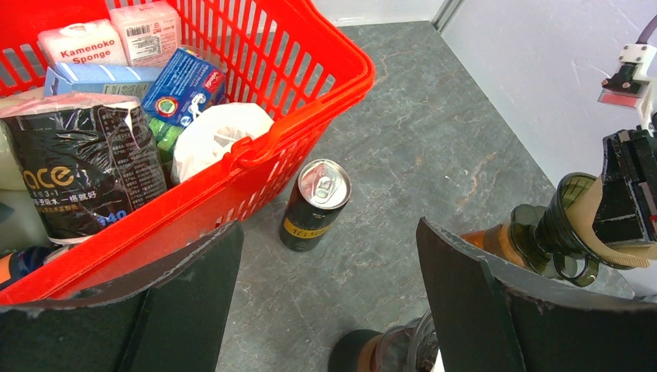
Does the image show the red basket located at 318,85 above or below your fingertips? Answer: The red basket located at 318,85 appears above the fingertips in the image.
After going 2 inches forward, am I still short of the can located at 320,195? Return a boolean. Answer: true
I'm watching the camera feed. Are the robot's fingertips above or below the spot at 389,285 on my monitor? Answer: In the image, the robot's fingertips are above the spot at 389,285.
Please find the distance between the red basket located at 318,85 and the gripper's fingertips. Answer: I estimate 8.4 inches.
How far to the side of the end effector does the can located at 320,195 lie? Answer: 0.4 inches to the left.
